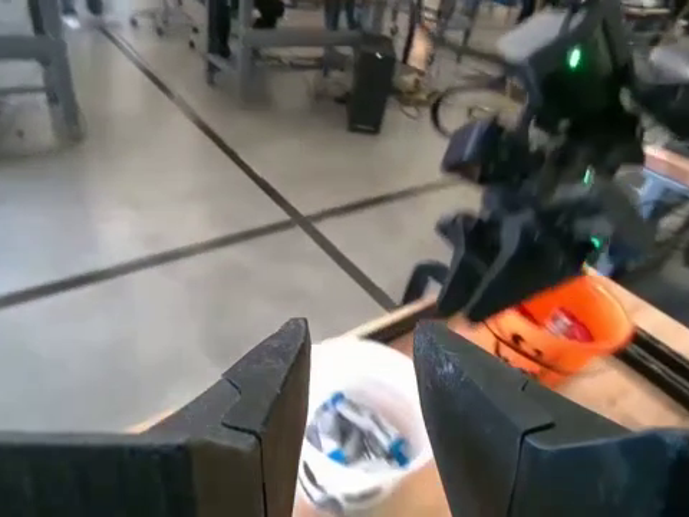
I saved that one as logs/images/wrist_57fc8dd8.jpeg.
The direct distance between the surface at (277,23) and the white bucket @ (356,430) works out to 12 feet.
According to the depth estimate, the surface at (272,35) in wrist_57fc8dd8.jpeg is 11 feet from the camera.
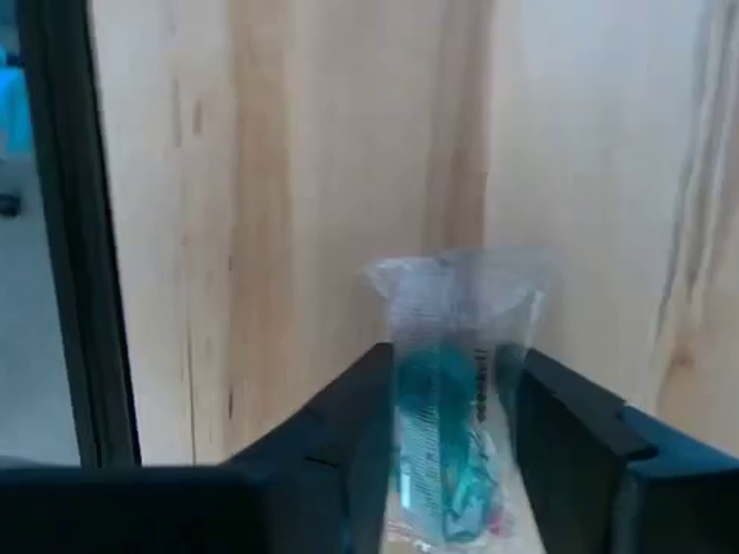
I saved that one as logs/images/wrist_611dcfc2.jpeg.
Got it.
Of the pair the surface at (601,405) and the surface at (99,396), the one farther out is the surface at (99,396).
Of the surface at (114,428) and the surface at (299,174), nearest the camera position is the surface at (299,174).
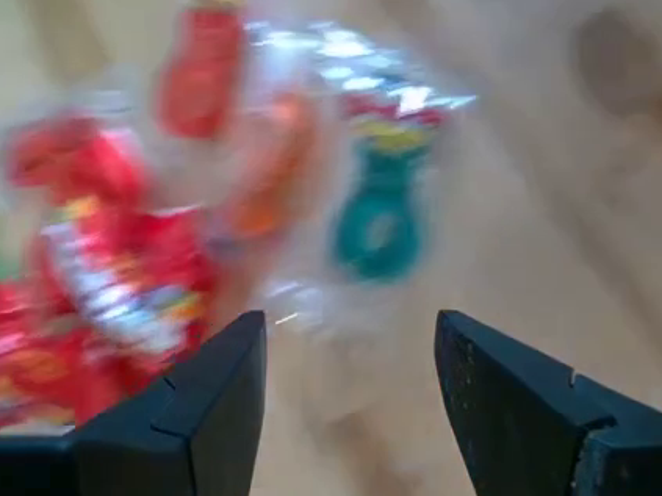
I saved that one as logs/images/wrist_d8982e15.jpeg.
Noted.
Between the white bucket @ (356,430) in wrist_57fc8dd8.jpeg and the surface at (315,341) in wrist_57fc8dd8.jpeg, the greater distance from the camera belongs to the surface at (315,341) in wrist_57fc8dd8.jpeg.
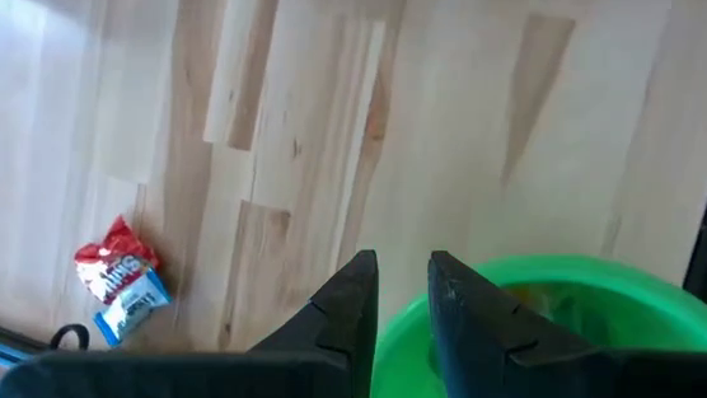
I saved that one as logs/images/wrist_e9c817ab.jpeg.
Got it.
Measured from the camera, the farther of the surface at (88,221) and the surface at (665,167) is the surface at (88,221).
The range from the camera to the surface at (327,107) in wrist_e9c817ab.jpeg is 1 foot.
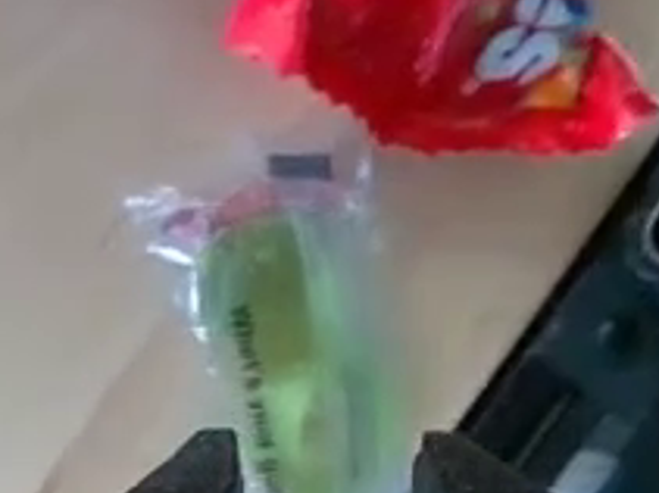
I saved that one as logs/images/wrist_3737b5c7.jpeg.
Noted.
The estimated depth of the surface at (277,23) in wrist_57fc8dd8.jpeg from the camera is 12 feet.
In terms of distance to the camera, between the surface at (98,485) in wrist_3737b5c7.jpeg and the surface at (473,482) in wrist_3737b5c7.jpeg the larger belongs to the surface at (98,485) in wrist_3737b5c7.jpeg.
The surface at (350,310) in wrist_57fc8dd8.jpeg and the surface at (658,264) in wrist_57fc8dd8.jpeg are 5 feet apart.
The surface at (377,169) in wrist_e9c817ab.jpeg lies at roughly 1 foot from the camera.
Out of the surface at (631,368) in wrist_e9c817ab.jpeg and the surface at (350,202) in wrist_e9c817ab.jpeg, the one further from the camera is the surface at (350,202) in wrist_e9c817ab.jpeg.
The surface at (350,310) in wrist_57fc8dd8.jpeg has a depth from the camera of 6 feet.
